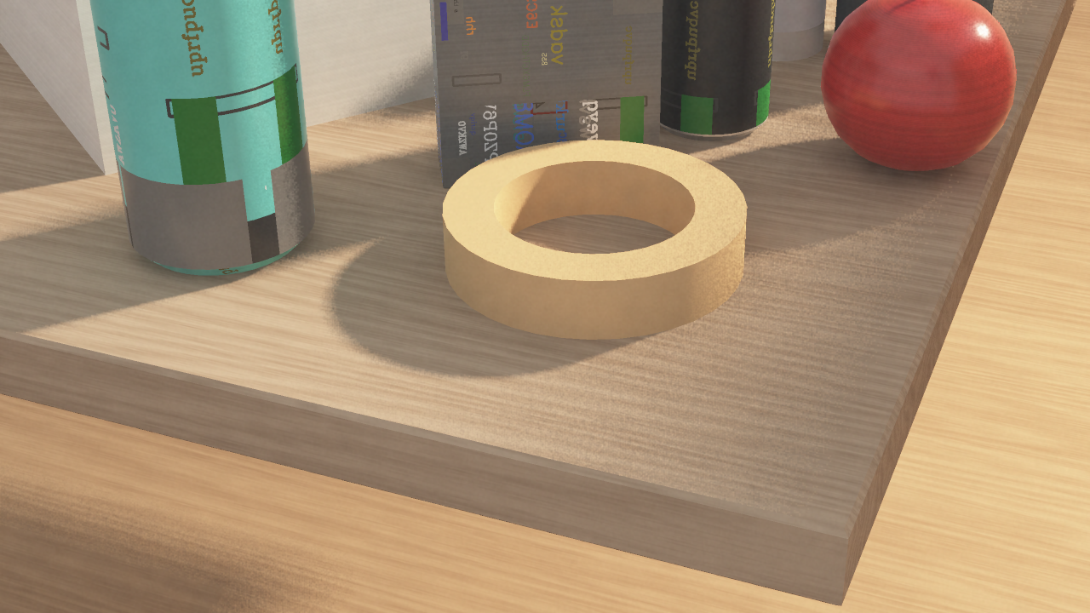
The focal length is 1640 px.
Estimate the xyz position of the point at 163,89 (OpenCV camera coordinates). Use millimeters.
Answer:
(-135, -77, 578)

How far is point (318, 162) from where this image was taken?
0.71m

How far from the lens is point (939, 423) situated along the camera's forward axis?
66.46 inches

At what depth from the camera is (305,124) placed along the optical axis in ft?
2.05

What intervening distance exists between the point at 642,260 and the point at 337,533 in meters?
1.02

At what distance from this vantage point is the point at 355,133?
0.73 m

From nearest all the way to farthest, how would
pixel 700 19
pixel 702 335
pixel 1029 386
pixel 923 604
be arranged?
pixel 702 335 → pixel 700 19 → pixel 923 604 → pixel 1029 386

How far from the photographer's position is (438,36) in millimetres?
647

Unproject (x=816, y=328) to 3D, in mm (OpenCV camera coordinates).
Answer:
(97, 8, 584)

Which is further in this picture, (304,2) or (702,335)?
(304,2)

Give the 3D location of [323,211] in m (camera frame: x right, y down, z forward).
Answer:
(-0.090, -0.039, 0.667)

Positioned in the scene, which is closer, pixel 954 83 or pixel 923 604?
pixel 954 83

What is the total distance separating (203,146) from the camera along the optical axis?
1.932 ft

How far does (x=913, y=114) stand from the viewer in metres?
0.65

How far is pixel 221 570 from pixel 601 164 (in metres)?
0.96

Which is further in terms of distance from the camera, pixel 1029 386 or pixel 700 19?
pixel 1029 386

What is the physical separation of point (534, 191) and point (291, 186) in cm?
9.6

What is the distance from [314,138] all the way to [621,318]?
0.703 ft

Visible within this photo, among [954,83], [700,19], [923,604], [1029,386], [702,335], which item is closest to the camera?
[702,335]

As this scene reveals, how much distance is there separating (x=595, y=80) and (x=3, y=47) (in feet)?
1.10

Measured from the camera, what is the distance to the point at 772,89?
76.6 centimetres

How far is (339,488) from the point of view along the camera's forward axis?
1608 millimetres

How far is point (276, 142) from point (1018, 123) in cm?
34.4
